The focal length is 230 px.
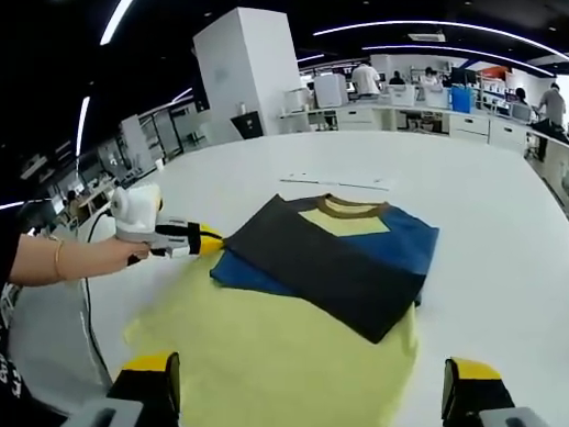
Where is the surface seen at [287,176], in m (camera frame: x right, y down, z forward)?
(0.007, -0.105, 0.648)

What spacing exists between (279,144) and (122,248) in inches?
35.43

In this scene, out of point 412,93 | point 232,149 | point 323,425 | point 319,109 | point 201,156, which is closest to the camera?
point 323,425

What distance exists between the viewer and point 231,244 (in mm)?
391

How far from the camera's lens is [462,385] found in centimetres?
4.9

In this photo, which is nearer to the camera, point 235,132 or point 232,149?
point 232,149

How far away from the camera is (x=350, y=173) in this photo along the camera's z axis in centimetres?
56.2

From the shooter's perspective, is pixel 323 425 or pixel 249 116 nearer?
pixel 323 425

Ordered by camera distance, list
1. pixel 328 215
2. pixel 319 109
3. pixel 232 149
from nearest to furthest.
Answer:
pixel 328 215
pixel 232 149
pixel 319 109

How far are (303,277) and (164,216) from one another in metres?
0.25

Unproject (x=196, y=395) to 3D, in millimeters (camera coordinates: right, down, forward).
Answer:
(-100, 182, 173)

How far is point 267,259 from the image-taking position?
1.102ft

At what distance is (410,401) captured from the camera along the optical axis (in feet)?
0.40

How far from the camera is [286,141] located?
3.636ft

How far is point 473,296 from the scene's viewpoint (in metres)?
0.19

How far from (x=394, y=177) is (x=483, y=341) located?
0.42 m

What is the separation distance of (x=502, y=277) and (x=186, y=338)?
1.380ft

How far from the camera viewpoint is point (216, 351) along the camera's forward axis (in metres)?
0.22

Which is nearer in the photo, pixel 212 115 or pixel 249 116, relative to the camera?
pixel 249 116

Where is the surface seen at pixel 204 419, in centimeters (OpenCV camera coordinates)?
(-8.6, 19.2, 14.7)

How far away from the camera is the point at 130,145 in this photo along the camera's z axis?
16.150ft

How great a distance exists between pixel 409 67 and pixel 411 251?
6.71 meters

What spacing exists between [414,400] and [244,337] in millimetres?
189
